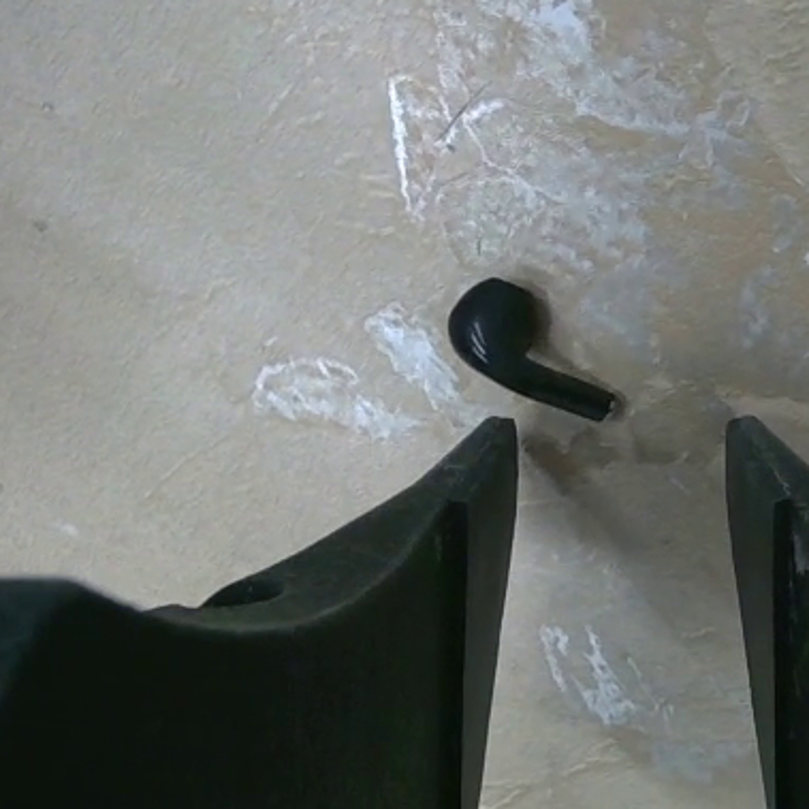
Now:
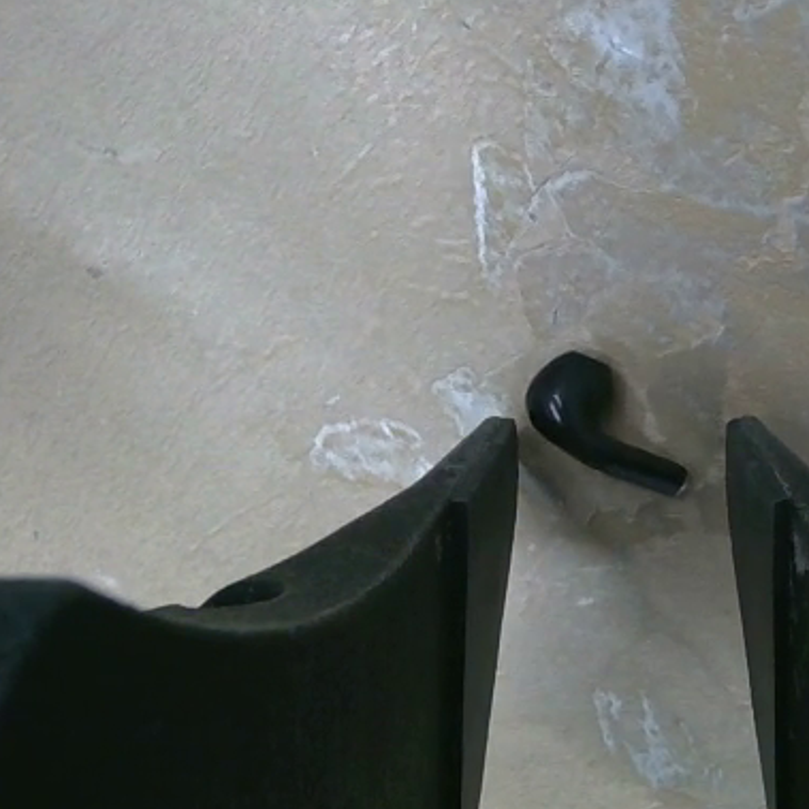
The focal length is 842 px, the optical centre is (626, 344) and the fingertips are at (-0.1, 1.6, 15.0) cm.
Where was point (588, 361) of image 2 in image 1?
[512, 289]
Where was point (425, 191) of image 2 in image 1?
[346, 128]
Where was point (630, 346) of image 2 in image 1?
[554, 273]
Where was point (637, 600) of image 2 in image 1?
[576, 533]
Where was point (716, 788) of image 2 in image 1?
[667, 724]
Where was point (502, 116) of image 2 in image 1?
[416, 48]
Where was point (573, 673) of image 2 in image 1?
[518, 609]
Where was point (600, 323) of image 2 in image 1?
[524, 251]
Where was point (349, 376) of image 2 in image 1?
[284, 317]
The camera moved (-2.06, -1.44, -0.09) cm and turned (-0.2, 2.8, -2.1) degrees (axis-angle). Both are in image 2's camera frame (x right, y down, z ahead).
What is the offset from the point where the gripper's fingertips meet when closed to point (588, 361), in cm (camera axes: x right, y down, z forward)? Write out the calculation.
Same point in image 1: (512, 289)
Lens distortion: small
Without the rotation = (512, 289) rotated by (0.2, -2.8, 2.1) degrees = (472, 281)
Shift in x = 472 - 588 = -116 px
Pixels from centre = 472 - 626 = -154 px
Depth = (focal length * move right - pixels from centre * move ahead) / shift = (842 * (-2.06) - (-154) * (-0.09)) / (-116) = (-1734.52 - 13.86) / (-116) = -1748.38 / (-116) = 15.1 cm
Right of the camera = (x - centre x) * depth / focal length = (588 - 626) * 15.1 / 842 = -0.7 cm
Down from the camera = (y - centre y) * depth / focal length = (361 - 344) * 15.1 / 842 = 0.3 cm
Offset = (right, down, depth) - fingertips = (-0.7, 0.3, 15.1) - (-0.1, 1.6, 15.0) = (-0.6, -1.3, 0.1) cm
Between the fingers? maybe
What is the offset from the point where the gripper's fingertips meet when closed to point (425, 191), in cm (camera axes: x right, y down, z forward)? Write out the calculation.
Same point in image 1: (346, 128)
Lens distortion: small
Without the rotation = (346, 128) rotated by (0.2, -2.8, 2.1) degrees = (308, 110)
Shift in x = 308 - 425 = -117 px
Pixels from centre = 308 - 626 = -318 px
Depth = (focal length * move right - pixels from centre * move ahead) / shift = (842 * (-2.06) - (-318) * (-0.09)) / (-117) = (-1734.52 - 28.62) / (-117) = -1763.14 / (-117) = 15.1 cm
Right of the camera = (x - centre x) * depth / focal length = (425 - 626) * 15.1 / 842 = -3.6 cm
Down from the camera = (y - centre y) * depth / focal length = (191 - 344) * 15.1 / 842 = -2.7 cm
Offset = (right, down, depth) - fingertips = (-3.6, -2.7, 15.1) - (-0.1, 1.6, 15.0) = (-3.5, -4.3, 0.1) cm
Between the fingers? no
